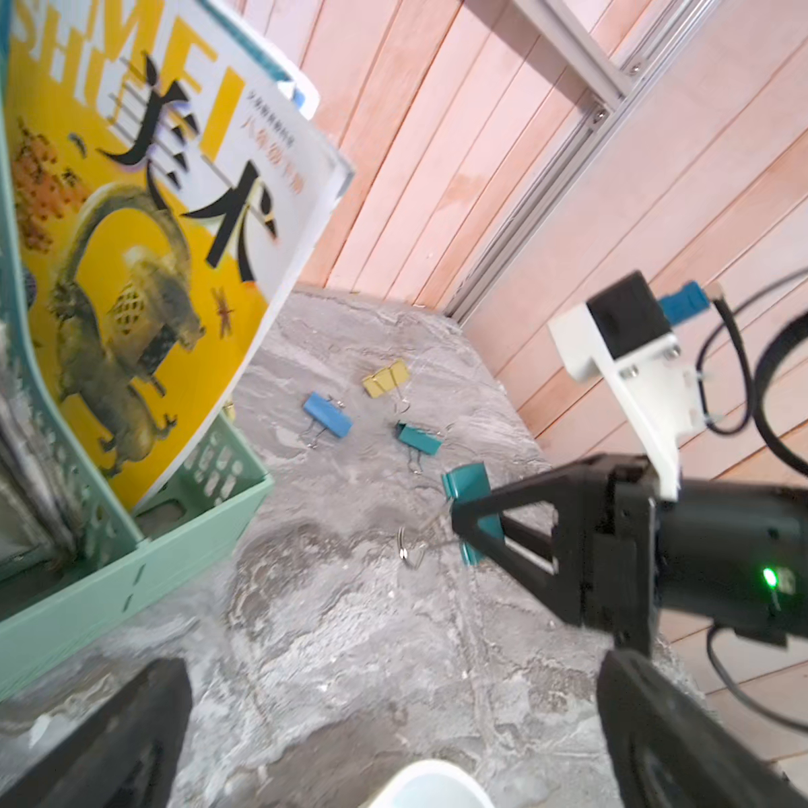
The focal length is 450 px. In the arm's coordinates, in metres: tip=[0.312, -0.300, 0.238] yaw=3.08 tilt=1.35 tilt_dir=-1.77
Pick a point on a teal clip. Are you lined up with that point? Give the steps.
Teal clip: at (465, 483)
Where the gripper would land if it went straight down: below the picture
Offset right in the picture ≈ 0.085 m
Offset up in the picture ≈ 0.128 m
Picture right, in the arm's axes = (cos(yaw), sin(yaw)) = (cos(3.08), sin(3.08)) = (-0.998, 0.062)
Picture up, in the arm's axes = (-sin(yaw), cos(yaw)) = (-0.062, -0.998)
Move = offset right × picture right + offset up × picture up = 0.085 × (-0.998, 0.062) + 0.128 × (-0.062, -0.998) = (-0.093, -0.122) m
Target = tip + move = (0.312, -0.300) + (-0.093, -0.122) = (0.219, -0.422) m
Distance to move = √((-0.093)² + (-0.122)²) = 0.153 m
Lined up (within 0.02 m)? 0.153 ≥ 0.02, so no
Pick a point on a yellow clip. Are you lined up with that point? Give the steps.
Yellow clip: at (380, 382)
Where the gripper would land if it went straight down: below the picture
Offset right in the picture ≈ 0.100 m
Offset up in the picture ≈ 0.372 m
Picture right, in the arm's axes = (cos(yaw), sin(yaw)) = (cos(3.08), sin(3.08)) = (-0.998, 0.062)
Picture up, in the arm's axes = (-sin(yaw), cos(yaw)) = (-0.062, -0.998)
Move = offset right × picture right + offset up × picture up = 0.100 × (-0.998, 0.062) + 0.372 × (-0.062, -0.998) = (-0.123, -0.365) m
Target = tip + move = (0.312, -0.300) + (-0.123, -0.365) = (0.189, -0.665) m
Distance to move = √((-0.123)² + (-0.365)²) = 0.385 m
Lined up (within 0.02 m)? 0.385 ≥ 0.02, so no
